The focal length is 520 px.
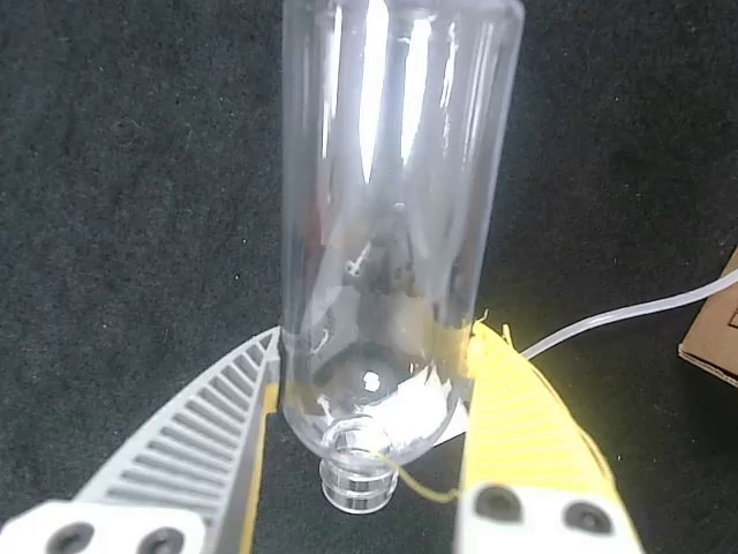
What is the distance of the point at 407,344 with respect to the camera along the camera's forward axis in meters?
0.111

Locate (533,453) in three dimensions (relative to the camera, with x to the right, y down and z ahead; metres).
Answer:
(0.031, 0.032, 0.091)

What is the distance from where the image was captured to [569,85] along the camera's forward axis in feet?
0.575

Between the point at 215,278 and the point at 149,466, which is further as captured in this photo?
the point at 215,278

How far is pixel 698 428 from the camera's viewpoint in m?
0.193

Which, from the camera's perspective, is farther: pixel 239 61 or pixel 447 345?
pixel 239 61

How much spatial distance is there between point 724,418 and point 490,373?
139 millimetres

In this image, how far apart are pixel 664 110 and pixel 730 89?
0.079 feet

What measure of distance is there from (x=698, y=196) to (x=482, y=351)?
0.116 metres

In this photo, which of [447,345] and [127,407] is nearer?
[447,345]

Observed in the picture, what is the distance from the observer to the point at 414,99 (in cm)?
9.5

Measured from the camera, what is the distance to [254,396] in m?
0.103

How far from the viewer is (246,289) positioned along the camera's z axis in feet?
0.602

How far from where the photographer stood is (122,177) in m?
0.178

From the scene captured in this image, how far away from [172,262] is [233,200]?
3.1 cm

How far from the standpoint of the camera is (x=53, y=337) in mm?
185

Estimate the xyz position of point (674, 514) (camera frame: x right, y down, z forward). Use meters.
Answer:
(0.120, 0.092, 0.197)

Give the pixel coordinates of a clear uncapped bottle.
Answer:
(399, 195)
